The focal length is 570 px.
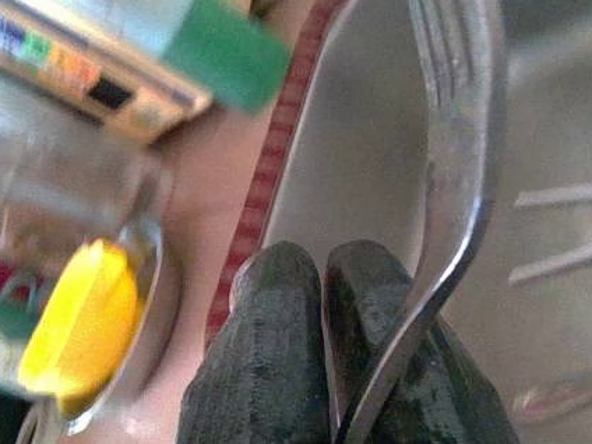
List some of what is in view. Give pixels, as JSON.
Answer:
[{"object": "silver metal fork", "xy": [457, 109]}]

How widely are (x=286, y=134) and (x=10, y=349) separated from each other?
30.9cm

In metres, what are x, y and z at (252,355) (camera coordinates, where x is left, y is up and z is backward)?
(0.005, -0.015, -0.064)

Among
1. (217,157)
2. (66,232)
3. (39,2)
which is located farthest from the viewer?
(66,232)

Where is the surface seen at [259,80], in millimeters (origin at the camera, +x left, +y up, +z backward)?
(26, 97, -384)

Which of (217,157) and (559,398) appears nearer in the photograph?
(559,398)

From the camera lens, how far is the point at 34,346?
423mm

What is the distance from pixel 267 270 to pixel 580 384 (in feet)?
0.951

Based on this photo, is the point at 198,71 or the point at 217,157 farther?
the point at 217,157

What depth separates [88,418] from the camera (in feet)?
1.156

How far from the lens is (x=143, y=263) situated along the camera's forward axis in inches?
15.58

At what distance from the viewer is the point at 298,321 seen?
70mm

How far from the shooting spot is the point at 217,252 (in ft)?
1.204

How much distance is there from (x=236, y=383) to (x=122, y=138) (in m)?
0.442

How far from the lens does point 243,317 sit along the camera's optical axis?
0.071 meters

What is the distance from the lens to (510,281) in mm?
365

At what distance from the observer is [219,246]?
14.53 inches

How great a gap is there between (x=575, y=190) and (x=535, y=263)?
0.166ft
